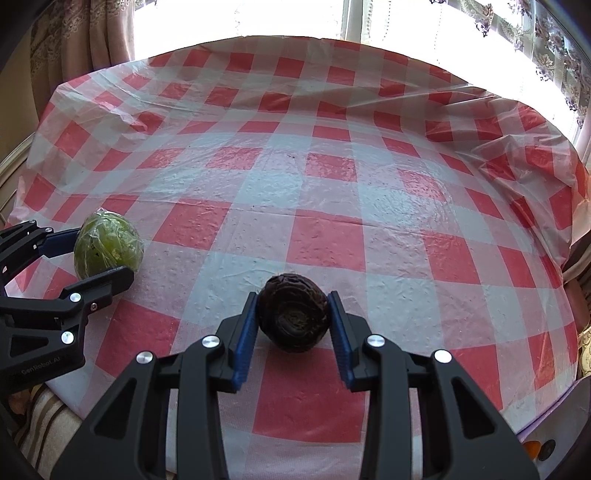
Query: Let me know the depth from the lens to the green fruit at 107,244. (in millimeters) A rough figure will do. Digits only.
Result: 111
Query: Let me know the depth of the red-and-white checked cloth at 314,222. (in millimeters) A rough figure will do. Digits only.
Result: 184
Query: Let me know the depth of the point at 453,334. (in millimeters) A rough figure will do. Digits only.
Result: 120
